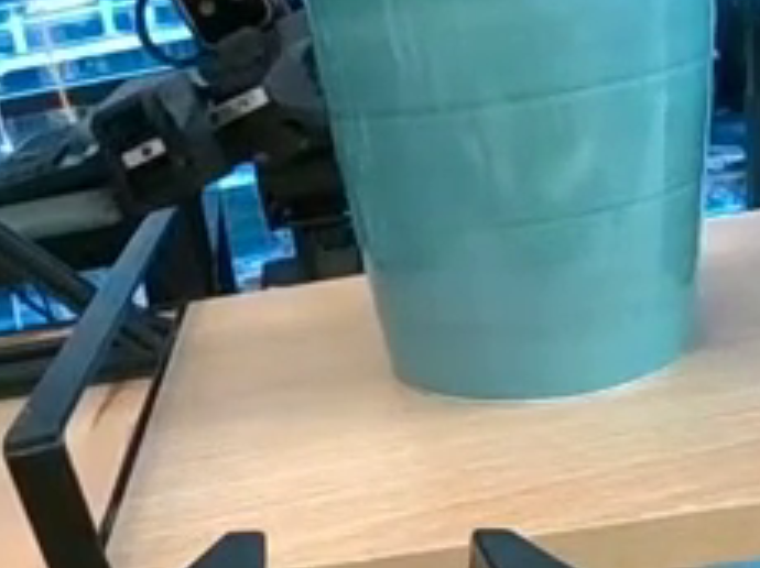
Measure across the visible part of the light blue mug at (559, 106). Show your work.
True size ≈ 8.1 cm
Endpoints: (337, 149), (707, 79)
Size in the image = √((707 − 337)² + (149 − 79)²) = 377 px
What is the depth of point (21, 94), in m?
3.499
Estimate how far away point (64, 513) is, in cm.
19.0
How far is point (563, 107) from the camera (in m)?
0.218
